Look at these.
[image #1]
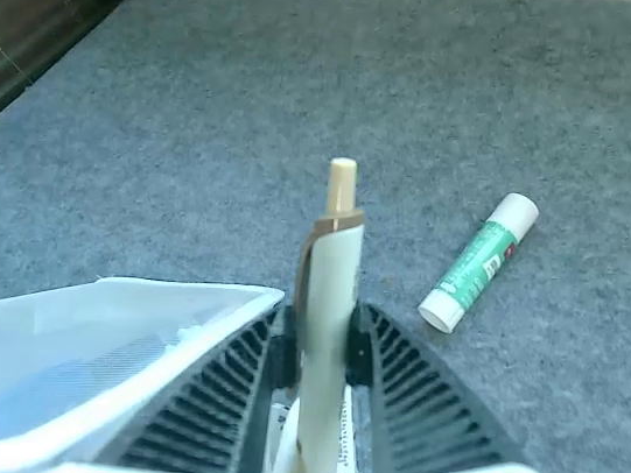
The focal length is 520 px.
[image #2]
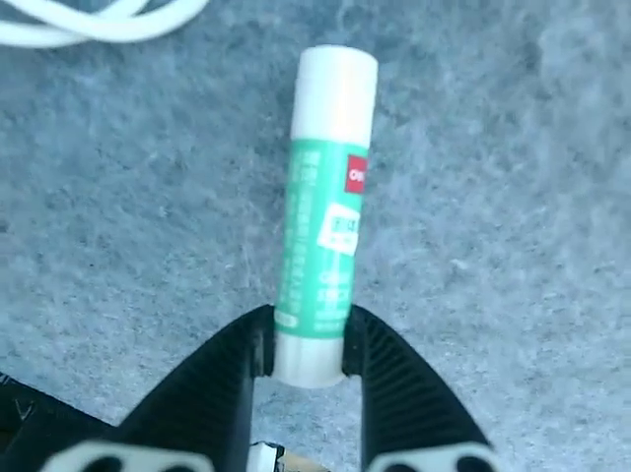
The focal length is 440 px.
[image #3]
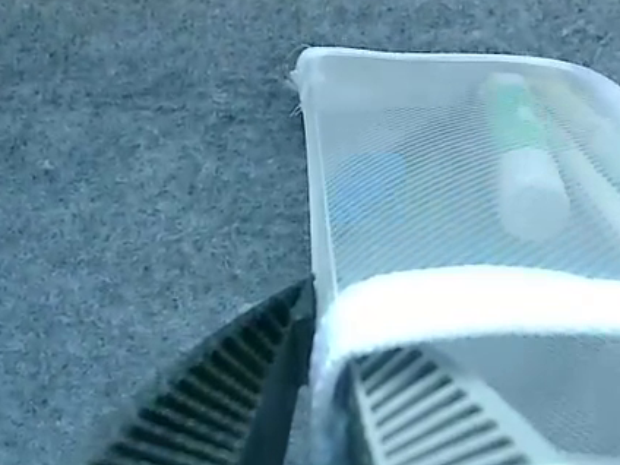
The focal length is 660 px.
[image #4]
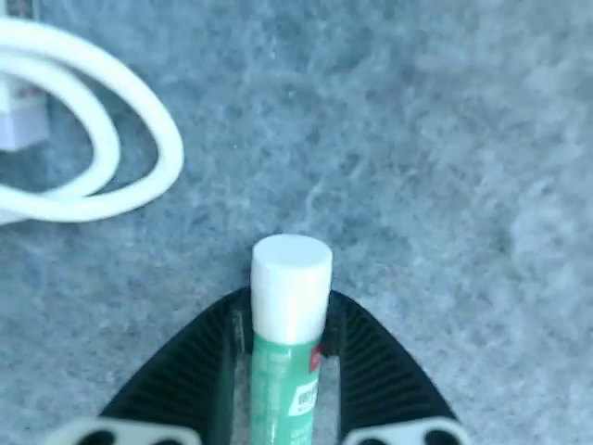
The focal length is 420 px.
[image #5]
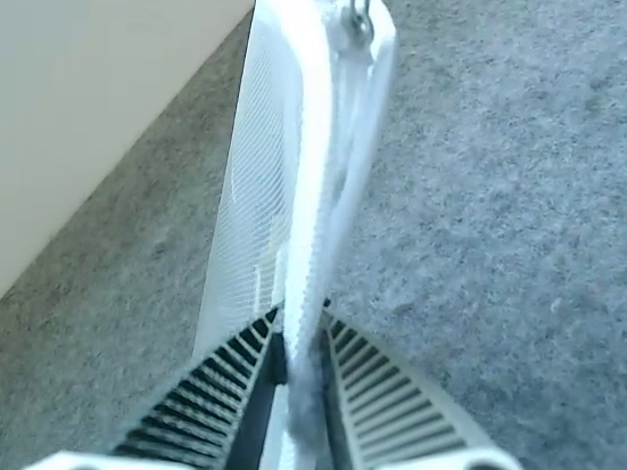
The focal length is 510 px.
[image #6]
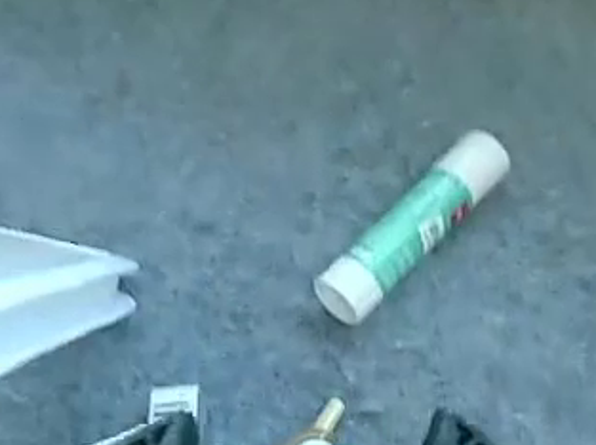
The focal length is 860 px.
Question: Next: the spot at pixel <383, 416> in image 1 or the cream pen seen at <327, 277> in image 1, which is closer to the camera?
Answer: spot at pixel <383, 416> in image 1

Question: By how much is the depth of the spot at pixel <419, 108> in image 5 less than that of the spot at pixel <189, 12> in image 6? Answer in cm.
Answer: 7.6

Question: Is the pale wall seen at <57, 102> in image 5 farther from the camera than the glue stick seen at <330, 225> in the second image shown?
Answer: Yes.

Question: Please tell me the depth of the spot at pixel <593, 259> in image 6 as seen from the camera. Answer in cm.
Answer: 28.7

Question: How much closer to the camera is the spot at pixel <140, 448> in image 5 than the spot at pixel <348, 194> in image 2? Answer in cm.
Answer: 3.1

